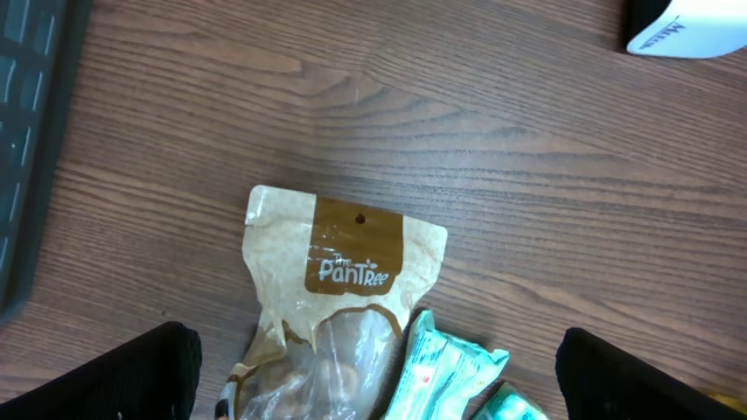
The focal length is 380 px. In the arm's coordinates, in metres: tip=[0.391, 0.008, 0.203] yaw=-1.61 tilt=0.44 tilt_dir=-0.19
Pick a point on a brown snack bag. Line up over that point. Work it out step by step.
Brown snack bag: at (344, 263)
Spot straight below the gripper: (355, 257)
Error right in the picture: about -0.008 m
Error up in the picture: about -0.003 m
Picture right, in the arm's axes = (cos(yaw), sin(yaw)) = (cos(-1.61), sin(-1.61)) = (-0.039, -0.999)
Picture up, in the arm's axes = (-sin(yaw), cos(yaw)) = (0.999, -0.039)
Move = error right * picture right + error up * picture up = -0.008 * (-0.039, -0.999) + (-0.003) * (0.999, -0.039) = (-0.003, 0.008) m
Goal = tip + move = (0.391, 0.008) + (-0.003, 0.008) = (0.388, 0.016) m
Distance to move = sqrt((-0.003)^2 + 0.008^2) = 0.009 m
Lined up to begin with (within 0.02 m)? 0.009 < 0.02, so yes
